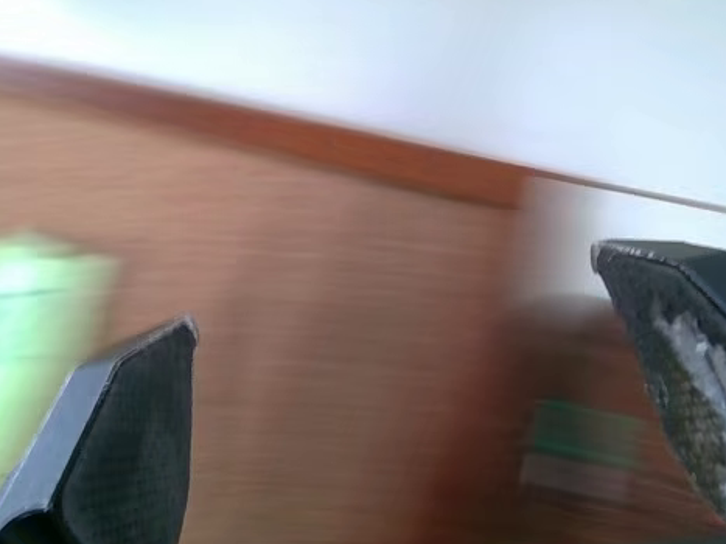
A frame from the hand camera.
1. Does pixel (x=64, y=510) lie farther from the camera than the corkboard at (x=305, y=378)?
no
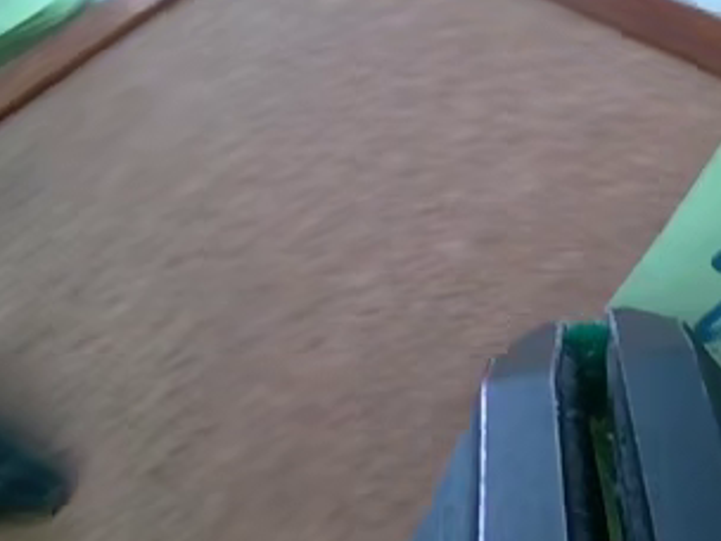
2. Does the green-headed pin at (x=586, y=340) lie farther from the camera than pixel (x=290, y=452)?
no
